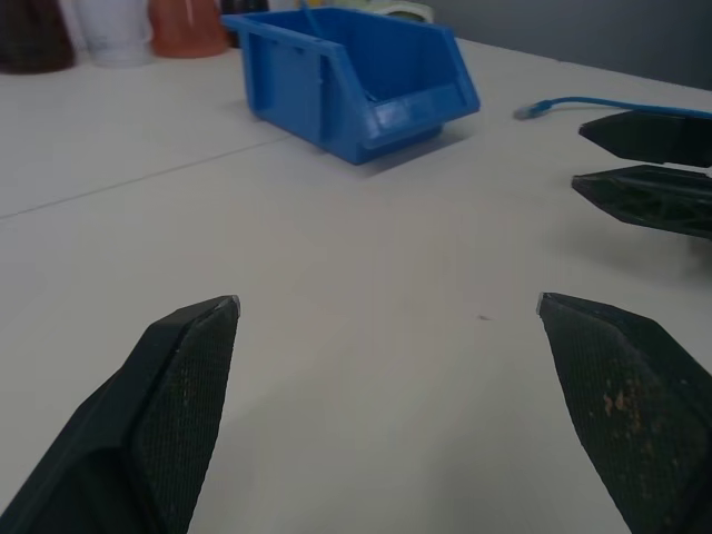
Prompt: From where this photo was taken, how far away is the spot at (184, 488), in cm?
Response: ~6.9cm

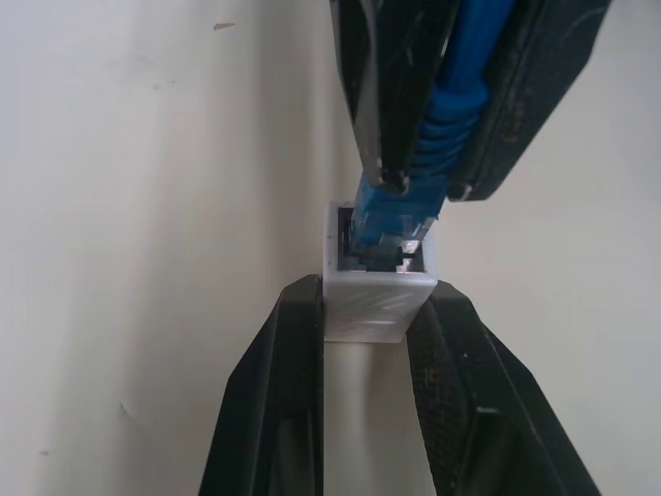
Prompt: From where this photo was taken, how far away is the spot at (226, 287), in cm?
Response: ~11.2cm

